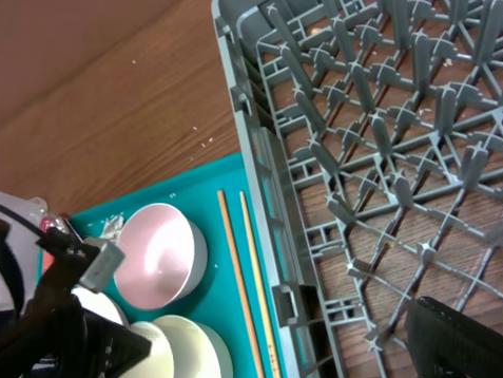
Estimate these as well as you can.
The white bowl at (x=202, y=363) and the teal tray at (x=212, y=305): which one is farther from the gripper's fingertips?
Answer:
the teal tray
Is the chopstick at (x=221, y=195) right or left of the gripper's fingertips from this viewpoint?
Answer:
left
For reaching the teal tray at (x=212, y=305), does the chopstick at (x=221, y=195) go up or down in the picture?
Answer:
down
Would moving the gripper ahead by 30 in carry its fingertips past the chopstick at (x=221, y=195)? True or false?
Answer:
true
